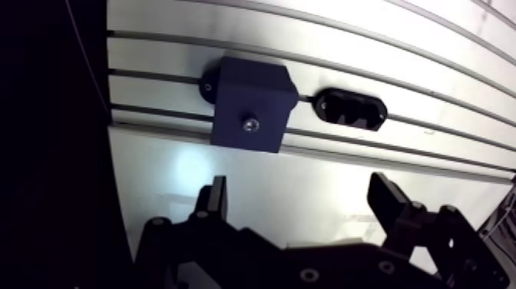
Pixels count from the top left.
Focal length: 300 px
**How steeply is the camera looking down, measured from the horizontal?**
56 degrees

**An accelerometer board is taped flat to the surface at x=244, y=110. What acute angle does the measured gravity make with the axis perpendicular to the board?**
2 degrees

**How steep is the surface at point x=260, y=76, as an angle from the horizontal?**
85 degrees

